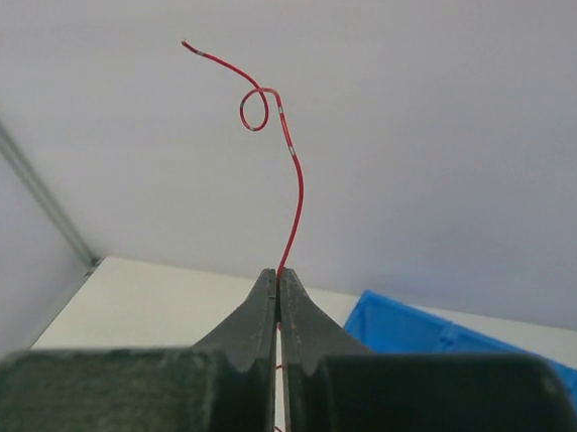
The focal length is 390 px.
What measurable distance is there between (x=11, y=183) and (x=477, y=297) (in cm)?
98.4

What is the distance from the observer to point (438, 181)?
590mm

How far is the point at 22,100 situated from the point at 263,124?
0.50 metres

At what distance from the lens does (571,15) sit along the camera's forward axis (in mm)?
417

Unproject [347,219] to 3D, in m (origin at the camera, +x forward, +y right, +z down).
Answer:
(0.692, 0.103, 0.006)

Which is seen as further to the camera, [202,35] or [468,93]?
[202,35]

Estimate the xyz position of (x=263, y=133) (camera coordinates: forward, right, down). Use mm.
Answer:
(632, -40, -131)

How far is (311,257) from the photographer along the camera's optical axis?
0.79m

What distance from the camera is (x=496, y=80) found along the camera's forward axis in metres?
0.48

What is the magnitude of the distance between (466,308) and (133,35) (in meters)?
0.74

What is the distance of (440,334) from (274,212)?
34.9 centimetres

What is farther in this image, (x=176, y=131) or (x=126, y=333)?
(x=126, y=333)

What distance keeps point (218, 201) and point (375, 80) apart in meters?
0.38

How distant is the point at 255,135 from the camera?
0.64 metres

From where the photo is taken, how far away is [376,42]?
0.49 metres

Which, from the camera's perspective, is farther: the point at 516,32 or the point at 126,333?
the point at 126,333

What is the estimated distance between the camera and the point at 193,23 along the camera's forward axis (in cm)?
54.8

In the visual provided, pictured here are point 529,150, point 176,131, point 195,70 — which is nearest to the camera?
point 529,150

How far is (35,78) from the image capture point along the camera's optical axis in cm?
70.3

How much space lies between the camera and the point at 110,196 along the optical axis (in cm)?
86.6

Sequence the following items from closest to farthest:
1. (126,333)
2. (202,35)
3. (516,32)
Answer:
(516,32) < (202,35) < (126,333)

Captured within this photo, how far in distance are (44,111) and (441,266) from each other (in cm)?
79.8

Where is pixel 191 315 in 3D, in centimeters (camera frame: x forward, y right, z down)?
(84.3, -21.1, 21.7)
